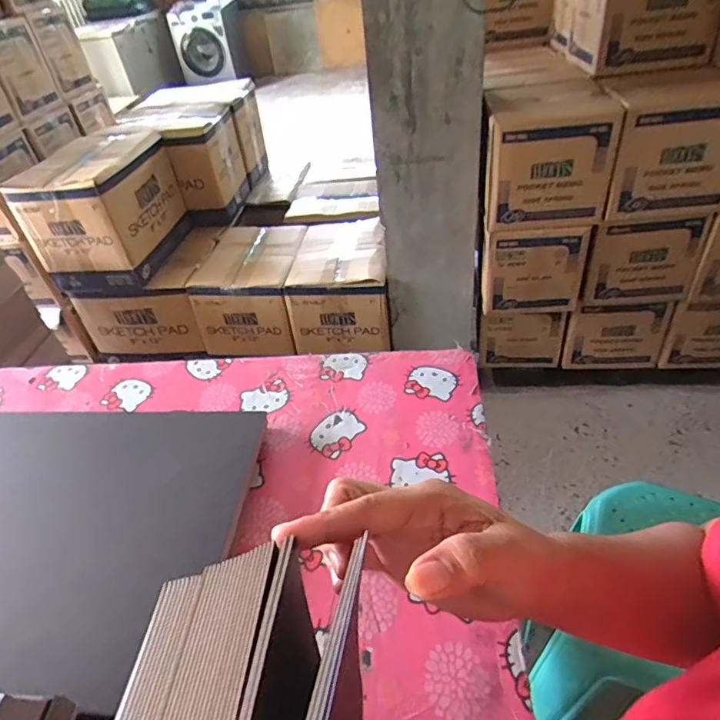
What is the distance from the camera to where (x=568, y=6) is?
153.7 centimetres

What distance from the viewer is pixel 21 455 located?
736 mm

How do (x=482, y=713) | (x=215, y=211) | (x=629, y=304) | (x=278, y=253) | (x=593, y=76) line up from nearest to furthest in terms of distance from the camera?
(x=482, y=713) < (x=593, y=76) < (x=629, y=304) < (x=278, y=253) < (x=215, y=211)

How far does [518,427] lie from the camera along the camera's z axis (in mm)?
1761

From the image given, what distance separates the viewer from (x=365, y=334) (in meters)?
1.714

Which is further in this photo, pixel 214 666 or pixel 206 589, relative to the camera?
pixel 206 589

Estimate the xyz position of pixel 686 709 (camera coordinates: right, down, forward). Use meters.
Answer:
(0.154, 0.165, 0.238)

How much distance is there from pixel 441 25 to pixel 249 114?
1335 millimetres

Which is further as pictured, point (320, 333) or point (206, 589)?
point (320, 333)

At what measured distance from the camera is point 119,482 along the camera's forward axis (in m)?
0.692

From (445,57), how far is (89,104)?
1658mm

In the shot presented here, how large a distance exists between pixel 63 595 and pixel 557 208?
1.348 metres

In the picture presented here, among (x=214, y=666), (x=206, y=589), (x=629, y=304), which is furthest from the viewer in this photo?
(x=629, y=304)

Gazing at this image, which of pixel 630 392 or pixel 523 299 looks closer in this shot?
pixel 523 299

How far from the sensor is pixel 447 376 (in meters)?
0.810

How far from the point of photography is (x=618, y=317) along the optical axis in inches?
64.41

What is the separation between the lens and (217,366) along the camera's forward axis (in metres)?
0.888

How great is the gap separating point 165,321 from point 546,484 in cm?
141.7

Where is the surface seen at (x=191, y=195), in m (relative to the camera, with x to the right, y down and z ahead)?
(-0.651, -0.633, 1.944)

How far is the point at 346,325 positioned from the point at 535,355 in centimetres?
67.5

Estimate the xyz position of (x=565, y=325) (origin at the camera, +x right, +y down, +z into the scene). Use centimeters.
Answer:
(68.2, -11.3, 167.0)

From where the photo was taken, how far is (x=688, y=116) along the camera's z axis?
4.049 ft

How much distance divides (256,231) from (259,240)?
12.6 cm
